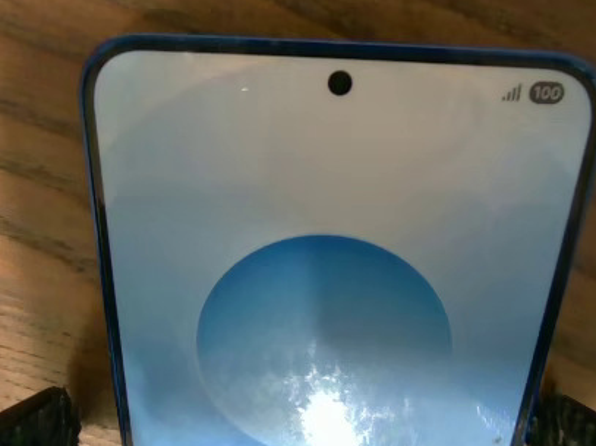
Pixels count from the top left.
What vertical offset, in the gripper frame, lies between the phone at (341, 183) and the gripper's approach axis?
Up by 1.9 inches
